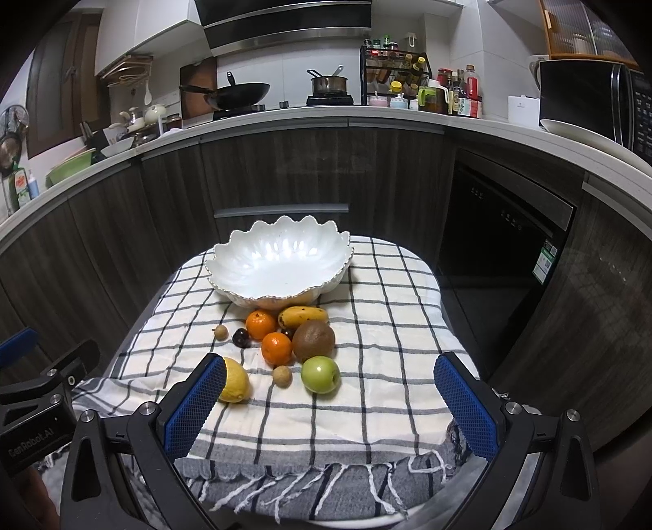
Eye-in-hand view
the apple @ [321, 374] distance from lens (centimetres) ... 29
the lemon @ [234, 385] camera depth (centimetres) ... 27
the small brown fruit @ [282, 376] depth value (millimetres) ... 307
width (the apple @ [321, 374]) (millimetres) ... 48
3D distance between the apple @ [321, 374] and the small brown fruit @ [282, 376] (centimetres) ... 6
